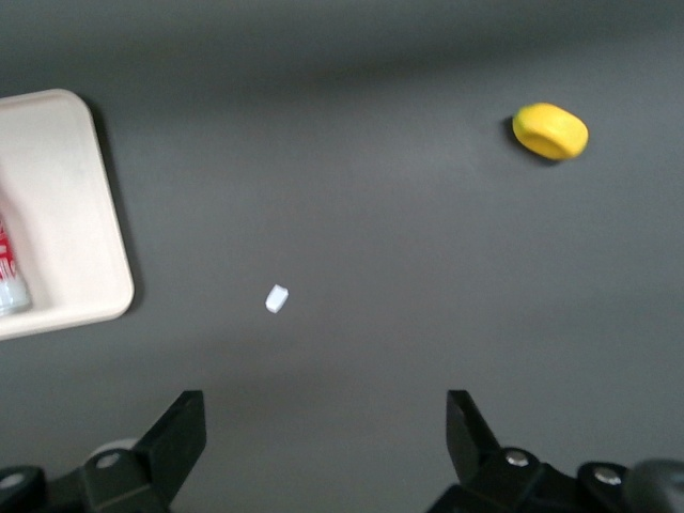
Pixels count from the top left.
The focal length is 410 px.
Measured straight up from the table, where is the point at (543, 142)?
34 millimeters.
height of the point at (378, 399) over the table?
0 millimeters.
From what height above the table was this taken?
499 millimeters.
